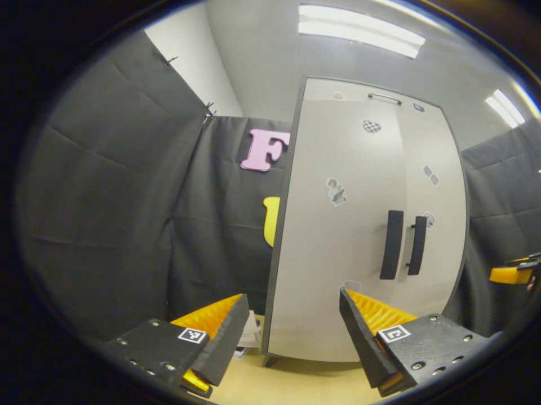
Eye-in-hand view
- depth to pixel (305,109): 0.62 m
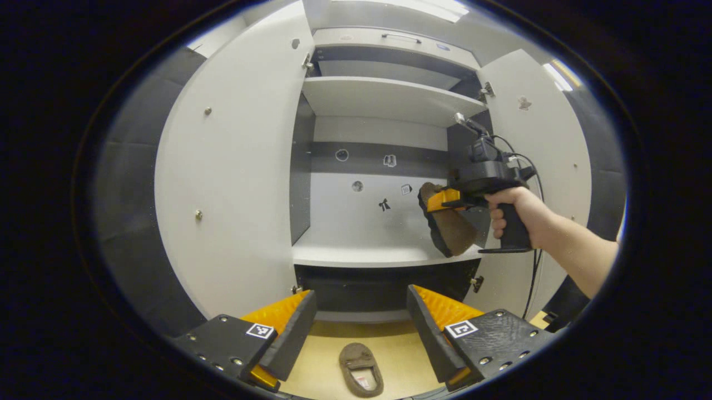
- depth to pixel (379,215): 0.72 m
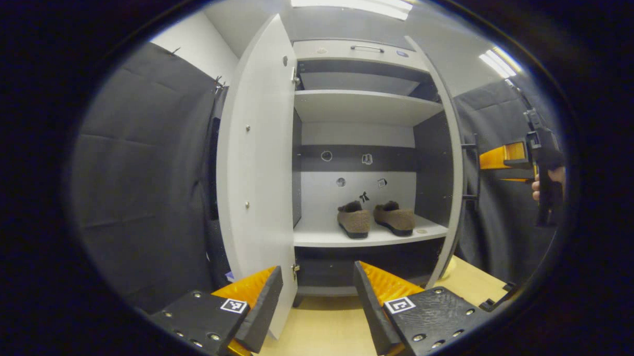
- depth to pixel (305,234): 0.57 m
